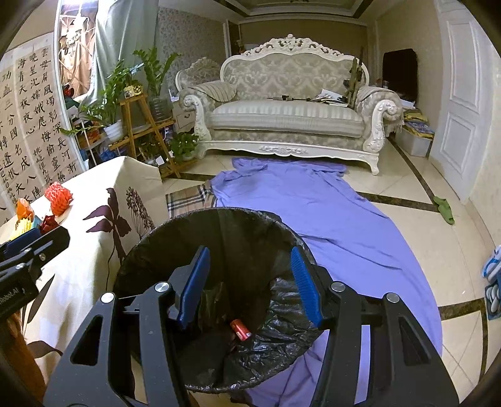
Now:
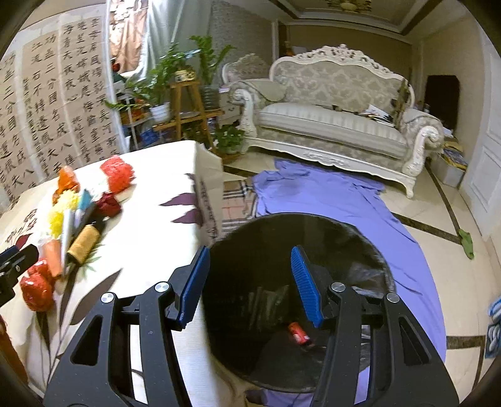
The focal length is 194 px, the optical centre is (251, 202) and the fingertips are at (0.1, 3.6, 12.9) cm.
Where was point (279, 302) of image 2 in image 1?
[217, 300]
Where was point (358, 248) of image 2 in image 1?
[277, 235]
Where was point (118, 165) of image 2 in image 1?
[56, 190]
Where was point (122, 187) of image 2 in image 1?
[62, 209]
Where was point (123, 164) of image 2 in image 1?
[61, 189]
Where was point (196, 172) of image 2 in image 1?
[119, 185]
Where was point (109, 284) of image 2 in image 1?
[46, 289]
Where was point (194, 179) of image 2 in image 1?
[114, 192]
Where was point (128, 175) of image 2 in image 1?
[65, 198]
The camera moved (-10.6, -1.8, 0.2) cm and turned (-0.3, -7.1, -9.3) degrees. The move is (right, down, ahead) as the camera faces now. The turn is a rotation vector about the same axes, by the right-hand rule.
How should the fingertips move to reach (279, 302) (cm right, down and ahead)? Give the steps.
Same point in image 1: (217, 300)
Lens distortion: too large to triangulate
Depth by eye ≈ 33.5 cm
Right of the camera ≈ 5.5 cm
Down from the camera ≈ 19.5 cm
From the fingertips = (right, down, depth) - fingertips = (5.5, 19.5, 33.5) - (0.1, 3.6, 12.9) = (5.4, 15.9, 20.6) cm
Between the fingers? no
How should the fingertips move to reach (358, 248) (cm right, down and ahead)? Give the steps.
Same point in image 1: (277, 235)
Lens distortion: too large to triangulate
Depth by eye ≈ 26.9 cm
Right of the camera ≈ 17.1 cm
Down from the camera ≈ 7.3 cm
From the fingertips = (right, down, depth) - fingertips = (17.1, 7.3, 26.9) - (0.1, 3.6, 12.9) = (17.0, 3.7, 14.0) cm
Between the fingers? no
